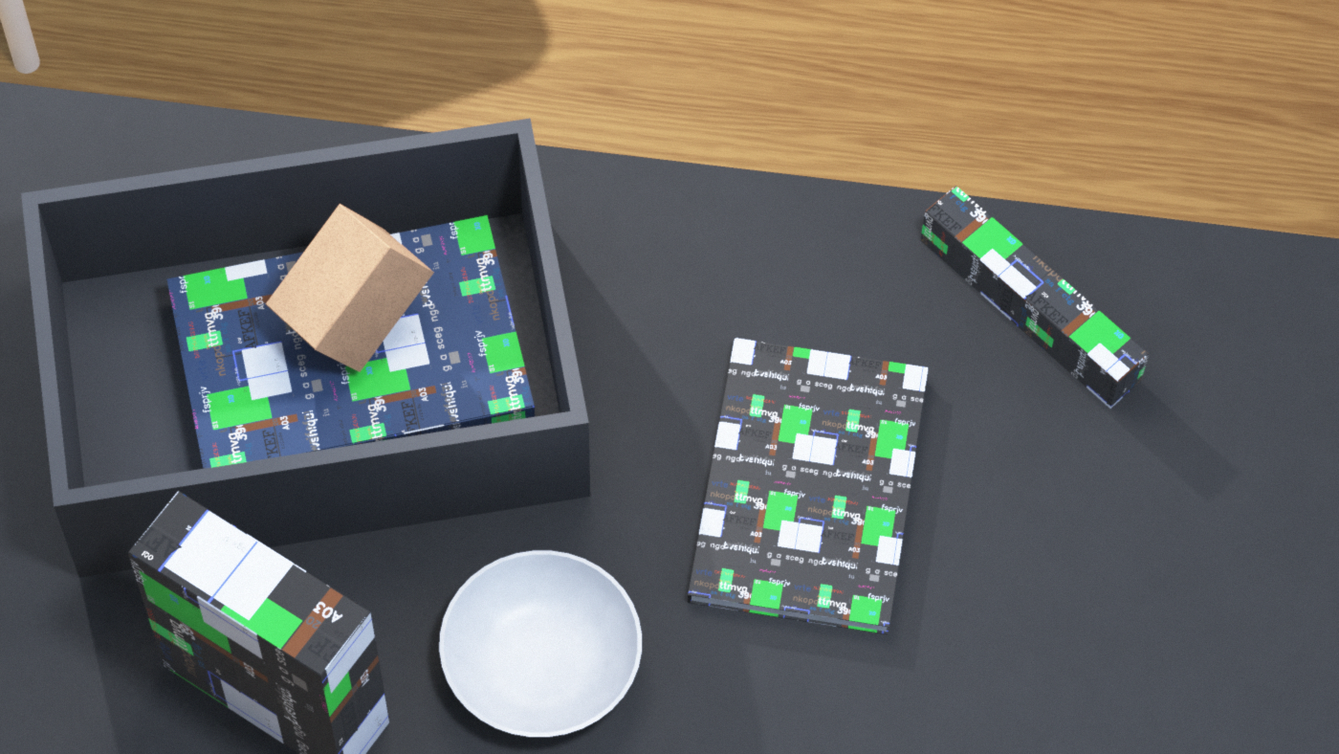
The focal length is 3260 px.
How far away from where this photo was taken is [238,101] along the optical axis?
11.665 ft

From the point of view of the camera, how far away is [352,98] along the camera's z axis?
3.559 metres

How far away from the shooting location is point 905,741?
7.665ft

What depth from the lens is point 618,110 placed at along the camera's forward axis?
355.6 cm

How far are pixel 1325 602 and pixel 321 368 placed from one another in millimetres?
761

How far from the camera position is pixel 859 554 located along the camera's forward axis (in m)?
2.389

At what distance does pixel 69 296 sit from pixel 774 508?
1.861 ft

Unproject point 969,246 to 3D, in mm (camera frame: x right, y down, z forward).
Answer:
(228, -99, 2477)

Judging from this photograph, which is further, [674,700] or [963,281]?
[963,281]

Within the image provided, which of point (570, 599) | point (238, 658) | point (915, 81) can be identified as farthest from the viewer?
point (915, 81)

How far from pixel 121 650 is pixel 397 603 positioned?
20.2 centimetres

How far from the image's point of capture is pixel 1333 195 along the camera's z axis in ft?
11.533

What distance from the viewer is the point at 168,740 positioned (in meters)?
2.330

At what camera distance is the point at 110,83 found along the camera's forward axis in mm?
3565

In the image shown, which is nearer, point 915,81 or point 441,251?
point 441,251

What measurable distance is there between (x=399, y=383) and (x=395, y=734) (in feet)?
0.876

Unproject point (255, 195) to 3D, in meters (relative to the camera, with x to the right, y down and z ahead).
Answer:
(-0.310, -0.136, 2.443)
